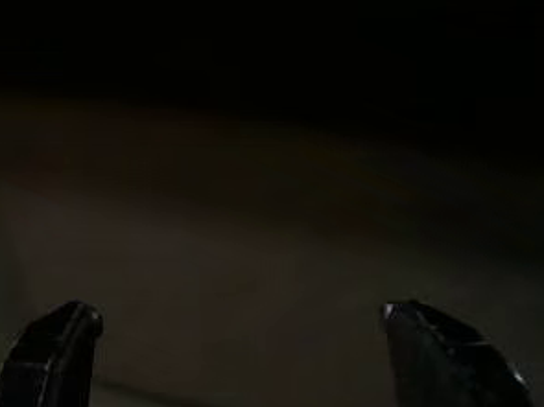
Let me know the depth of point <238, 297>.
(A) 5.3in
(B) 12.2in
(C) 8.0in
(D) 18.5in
(B)
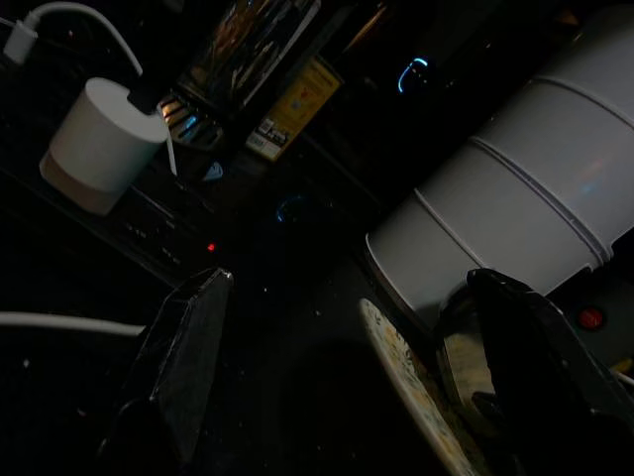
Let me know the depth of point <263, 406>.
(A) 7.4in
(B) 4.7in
(A)
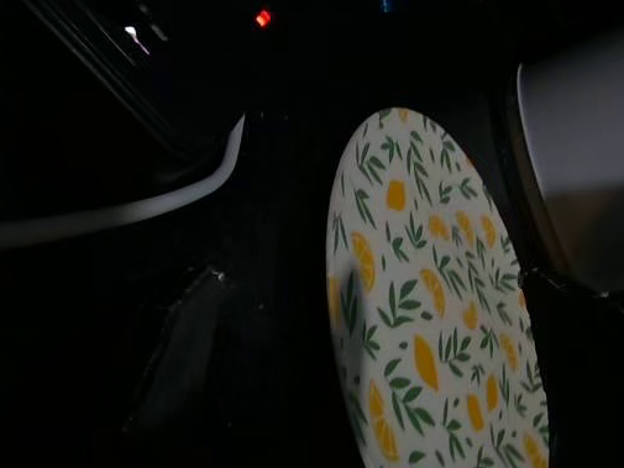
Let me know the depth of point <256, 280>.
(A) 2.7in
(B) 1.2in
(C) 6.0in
(C)
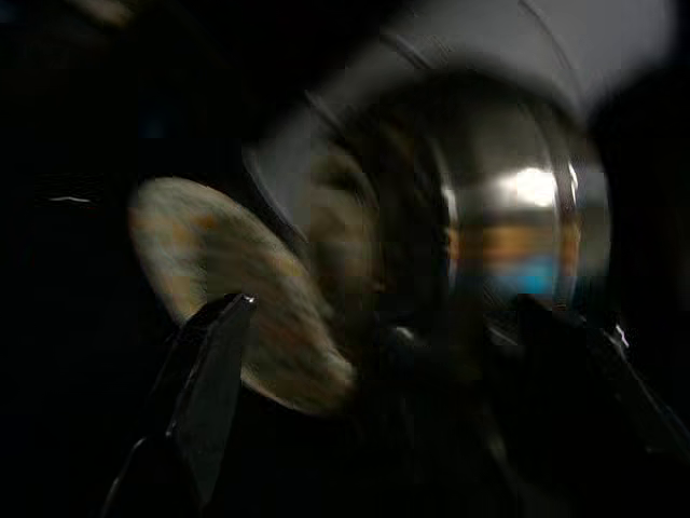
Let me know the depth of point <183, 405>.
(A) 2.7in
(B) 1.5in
(A)
